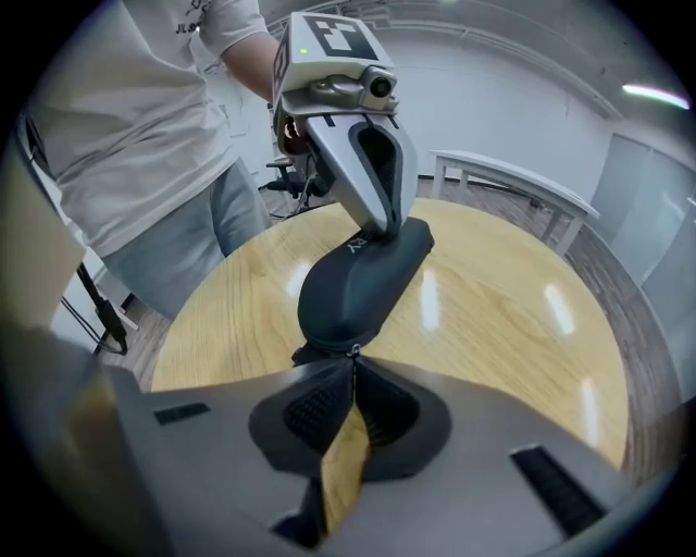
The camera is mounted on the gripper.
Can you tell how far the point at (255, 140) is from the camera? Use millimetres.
2550
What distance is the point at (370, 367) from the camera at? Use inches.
3.6
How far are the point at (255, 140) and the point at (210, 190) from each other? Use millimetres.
3950
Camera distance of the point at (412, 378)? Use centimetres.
7.5
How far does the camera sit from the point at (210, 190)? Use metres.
0.218
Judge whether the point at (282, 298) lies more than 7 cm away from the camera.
Yes
